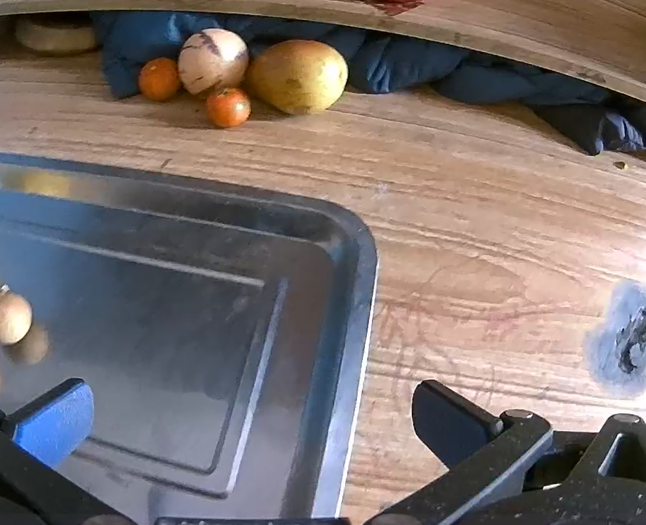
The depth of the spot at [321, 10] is three hundred nine millimetres.
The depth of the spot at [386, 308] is two hundred forty-eight millimetres.
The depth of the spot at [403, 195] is two hundred ninety-seven millimetres.
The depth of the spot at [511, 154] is three hundred thirty-two millimetres.
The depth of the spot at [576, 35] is three hundred twenty-six millimetres.
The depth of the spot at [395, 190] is two hundred ninety-eight millimetres.
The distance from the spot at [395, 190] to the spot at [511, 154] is one hundred four millimetres.
